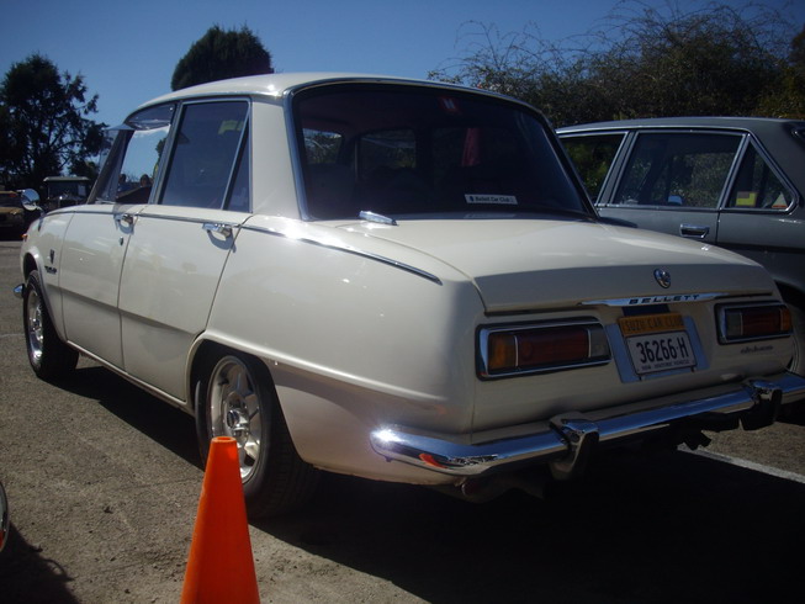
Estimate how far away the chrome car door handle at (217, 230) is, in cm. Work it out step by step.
Edge pixels: (202, 226), (233, 232)
Physical size ≈ 8.8 cm
Size in pixels = √((233 − 202)² + (232 − 226)²) = 32 px
Focal length ≈ 860 px
Distance from the camera = focal length × physical size ÷ size in pixels = 860 × 8.8 ÷ 32 = 236.5 cm
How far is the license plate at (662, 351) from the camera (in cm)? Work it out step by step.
Edge pixels: (611, 351), (698, 335)
Physical size ≈ 21.7 cm
Size in pixels = √((698 − 611)² + (351 − 335)²) = 88 px
Distance from the camera = focal length × physical size ÷ size in pixels = 860 × 21.7 ÷ 88 = 212.1 cm
